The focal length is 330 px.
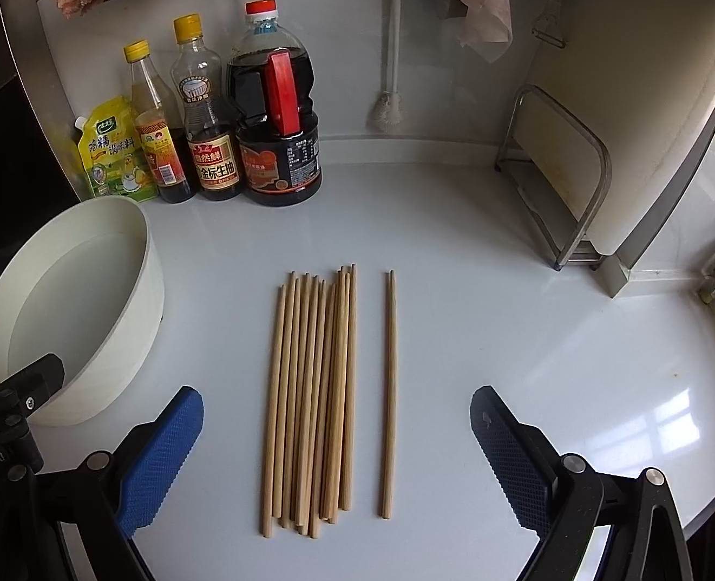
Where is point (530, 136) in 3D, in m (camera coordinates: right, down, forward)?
(0.242, -0.216, 0.383)

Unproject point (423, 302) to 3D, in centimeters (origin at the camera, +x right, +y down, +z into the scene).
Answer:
(6.7, 1.2, 33.2)

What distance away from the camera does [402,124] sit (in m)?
0.433

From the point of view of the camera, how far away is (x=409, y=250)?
1.223 feet

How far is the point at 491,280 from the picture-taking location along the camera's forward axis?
353 millimetres

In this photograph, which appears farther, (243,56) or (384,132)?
(384,132)

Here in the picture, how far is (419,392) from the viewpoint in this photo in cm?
27.6

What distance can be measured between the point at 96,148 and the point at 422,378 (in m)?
0.549

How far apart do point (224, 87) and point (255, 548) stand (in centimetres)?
46.5

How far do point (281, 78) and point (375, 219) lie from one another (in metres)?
0.201

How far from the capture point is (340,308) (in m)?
0.316

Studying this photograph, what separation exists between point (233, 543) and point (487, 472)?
0.215 m

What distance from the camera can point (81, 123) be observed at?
0.325 meters

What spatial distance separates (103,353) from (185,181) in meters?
0.289

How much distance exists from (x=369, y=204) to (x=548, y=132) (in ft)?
0.848

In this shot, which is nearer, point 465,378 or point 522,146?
point 465,378

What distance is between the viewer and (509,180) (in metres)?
0.474

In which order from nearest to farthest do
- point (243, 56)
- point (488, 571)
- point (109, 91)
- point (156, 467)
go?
1. point (156, 467)
2. point (488, 571)
3. point (243, 56)
4. point (109, 91)

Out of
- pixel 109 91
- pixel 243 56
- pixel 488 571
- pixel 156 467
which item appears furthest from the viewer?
pixel 109 91

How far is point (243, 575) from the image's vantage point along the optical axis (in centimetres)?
17.4

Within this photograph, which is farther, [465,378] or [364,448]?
[465,378]

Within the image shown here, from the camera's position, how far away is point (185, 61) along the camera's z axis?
0.885 ft

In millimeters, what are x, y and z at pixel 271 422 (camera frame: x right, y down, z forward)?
(-70, 107, 251)
